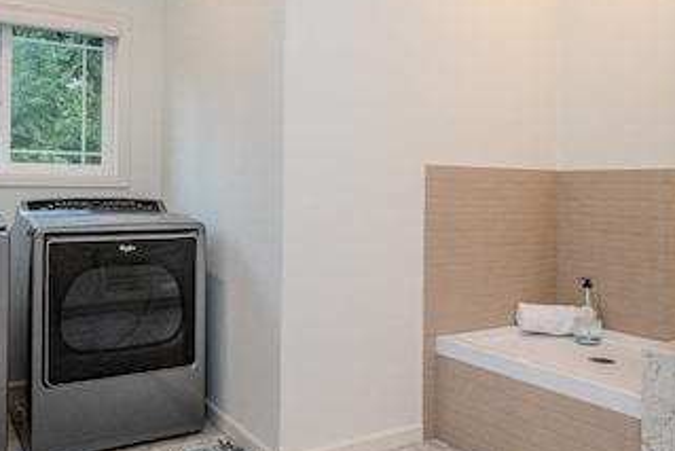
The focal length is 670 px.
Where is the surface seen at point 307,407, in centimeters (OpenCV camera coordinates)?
(-11, 70, 265)

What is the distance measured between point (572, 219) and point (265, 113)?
5.29 feet

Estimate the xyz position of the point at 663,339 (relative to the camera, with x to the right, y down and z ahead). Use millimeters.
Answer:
(1397, 485, 2871)

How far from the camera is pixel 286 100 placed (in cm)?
253

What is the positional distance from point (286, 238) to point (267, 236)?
0.12 metres

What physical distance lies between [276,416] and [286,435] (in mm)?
81

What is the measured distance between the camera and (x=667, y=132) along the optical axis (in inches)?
112

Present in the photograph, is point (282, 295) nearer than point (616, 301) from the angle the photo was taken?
Yes

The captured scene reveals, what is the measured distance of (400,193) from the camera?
282cm

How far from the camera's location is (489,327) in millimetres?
3086

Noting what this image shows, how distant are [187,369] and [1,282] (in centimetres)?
84

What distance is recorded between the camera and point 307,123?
258 centimetres

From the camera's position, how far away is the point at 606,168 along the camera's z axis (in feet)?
10.2

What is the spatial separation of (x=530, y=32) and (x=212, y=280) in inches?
75.7

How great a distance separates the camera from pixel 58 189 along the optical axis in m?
3.57

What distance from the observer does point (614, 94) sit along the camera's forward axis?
305 centimetres

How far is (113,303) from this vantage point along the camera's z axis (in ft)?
9.27

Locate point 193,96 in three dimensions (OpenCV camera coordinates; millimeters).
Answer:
(-723, -655, 3367)

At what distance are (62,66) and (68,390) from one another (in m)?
1.82

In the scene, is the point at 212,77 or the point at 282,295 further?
the point at 212,77

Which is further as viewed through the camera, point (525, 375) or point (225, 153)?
point (225, 153)
